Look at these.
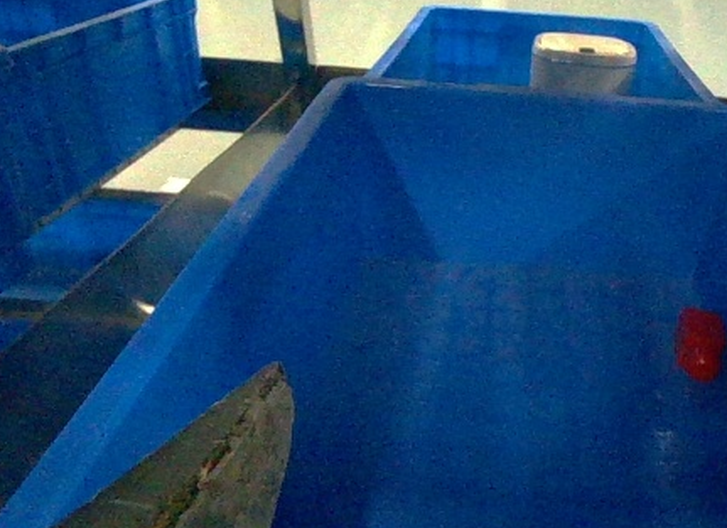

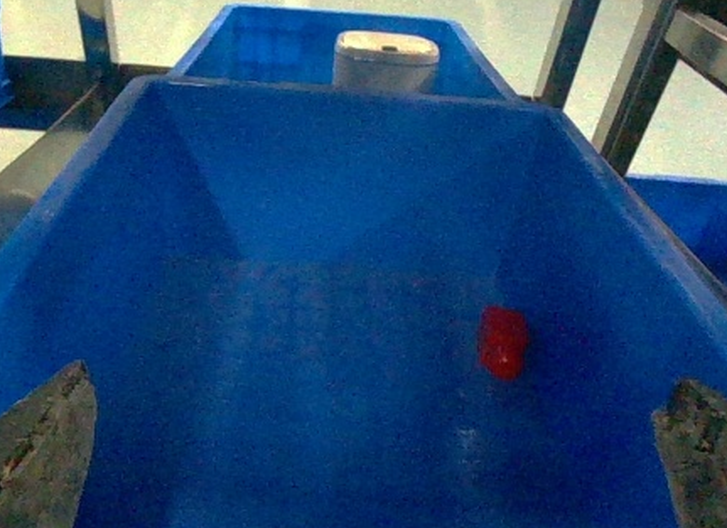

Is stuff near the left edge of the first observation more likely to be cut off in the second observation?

yes

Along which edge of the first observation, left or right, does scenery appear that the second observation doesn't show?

left

